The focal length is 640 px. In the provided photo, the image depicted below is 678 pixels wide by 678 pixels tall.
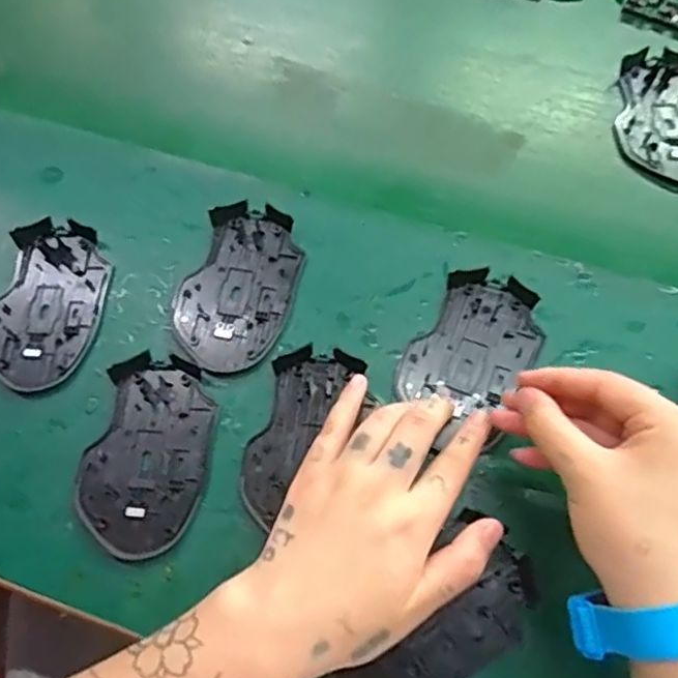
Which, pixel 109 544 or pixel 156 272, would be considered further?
pixel 156 272

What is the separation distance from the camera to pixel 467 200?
0.45 metres

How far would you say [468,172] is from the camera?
465 millimetres

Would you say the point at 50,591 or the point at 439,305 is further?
the point at 439,305

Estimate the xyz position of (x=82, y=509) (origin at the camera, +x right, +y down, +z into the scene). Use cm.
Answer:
(-14.9, 9.9, 36.5)

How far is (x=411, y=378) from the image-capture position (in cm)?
39.4

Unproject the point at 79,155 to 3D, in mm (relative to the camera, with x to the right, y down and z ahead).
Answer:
(-194, -137, 469)

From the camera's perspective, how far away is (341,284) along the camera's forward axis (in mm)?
421

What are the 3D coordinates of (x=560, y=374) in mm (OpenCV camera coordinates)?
(114, 18, 336)

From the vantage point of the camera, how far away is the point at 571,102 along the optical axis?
49.0 cm

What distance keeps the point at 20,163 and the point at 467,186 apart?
330mm

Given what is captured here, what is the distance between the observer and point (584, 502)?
11.83 inches

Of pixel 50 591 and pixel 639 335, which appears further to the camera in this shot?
pixel 639 335

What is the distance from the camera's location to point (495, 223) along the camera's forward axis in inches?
17.43

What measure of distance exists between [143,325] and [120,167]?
13.2cm

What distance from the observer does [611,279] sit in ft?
1.38

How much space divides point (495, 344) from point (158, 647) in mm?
253

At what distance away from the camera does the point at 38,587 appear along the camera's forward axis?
0.35 meters

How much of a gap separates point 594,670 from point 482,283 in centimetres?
22.5

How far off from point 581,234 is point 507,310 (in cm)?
8.1

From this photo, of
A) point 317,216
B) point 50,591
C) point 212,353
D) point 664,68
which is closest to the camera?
point 50,591

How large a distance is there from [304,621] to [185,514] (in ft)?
0.35

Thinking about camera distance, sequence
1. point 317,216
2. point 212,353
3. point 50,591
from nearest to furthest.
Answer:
point 50,591
point 212,353
point 317,216
